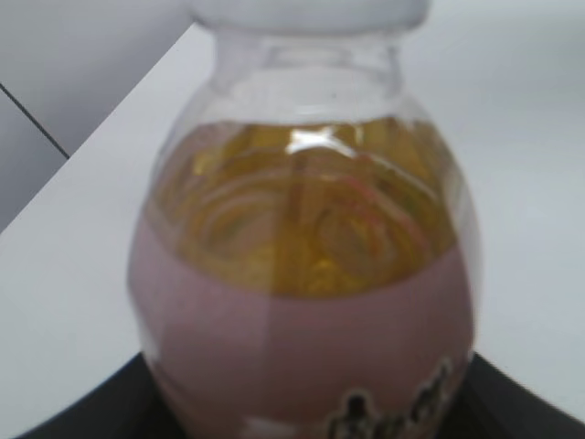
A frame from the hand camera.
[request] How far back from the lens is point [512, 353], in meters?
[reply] 0.223 meters.
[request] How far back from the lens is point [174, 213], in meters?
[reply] 0.358 meters.
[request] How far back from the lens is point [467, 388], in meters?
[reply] 0.079 meters.
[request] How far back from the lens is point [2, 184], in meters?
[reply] 0.501 meters.
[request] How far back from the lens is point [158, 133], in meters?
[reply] 0.457 meters.
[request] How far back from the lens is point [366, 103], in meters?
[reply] 0.384 meters.
